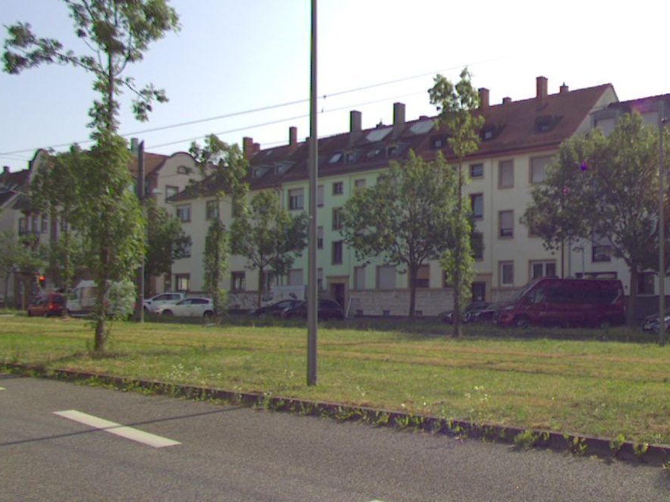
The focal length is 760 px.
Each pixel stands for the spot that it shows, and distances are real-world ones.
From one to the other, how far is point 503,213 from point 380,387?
38397 millimetres

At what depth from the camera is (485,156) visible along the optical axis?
47659 mm

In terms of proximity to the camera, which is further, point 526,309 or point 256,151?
point 256,151

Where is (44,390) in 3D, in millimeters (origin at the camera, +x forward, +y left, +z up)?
(12360, 4247, -2041)

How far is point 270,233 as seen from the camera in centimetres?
5329

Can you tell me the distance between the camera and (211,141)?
31.9 m

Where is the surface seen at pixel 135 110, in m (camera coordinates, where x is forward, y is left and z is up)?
(16.82, 3.99, 2.81)

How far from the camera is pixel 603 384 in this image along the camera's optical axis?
398 inches

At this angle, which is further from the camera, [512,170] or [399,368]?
[512,170]

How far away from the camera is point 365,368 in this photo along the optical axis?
42.3 ft

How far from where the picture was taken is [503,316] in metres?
32.6

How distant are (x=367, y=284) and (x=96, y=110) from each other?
4052 cm

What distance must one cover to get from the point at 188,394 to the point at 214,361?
12.5ft

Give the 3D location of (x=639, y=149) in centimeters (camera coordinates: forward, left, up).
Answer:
(3167, -1325, 436)

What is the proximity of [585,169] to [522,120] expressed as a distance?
63.8ft

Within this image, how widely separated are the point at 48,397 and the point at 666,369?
9.70 meters

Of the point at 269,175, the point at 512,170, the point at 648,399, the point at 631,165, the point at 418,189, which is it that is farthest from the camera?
the point at 269,175

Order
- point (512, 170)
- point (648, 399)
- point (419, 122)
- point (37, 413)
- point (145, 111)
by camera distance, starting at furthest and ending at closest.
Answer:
point (419, 122), point (512, 170), point (145, 111), point (37, 413), point (648, 399)

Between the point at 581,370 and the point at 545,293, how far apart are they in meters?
21.0

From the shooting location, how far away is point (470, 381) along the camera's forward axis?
35.7ft

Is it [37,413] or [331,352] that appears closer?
[37,413]

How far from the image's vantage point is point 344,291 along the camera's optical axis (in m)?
57.0

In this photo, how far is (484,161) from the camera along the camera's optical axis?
158 ft
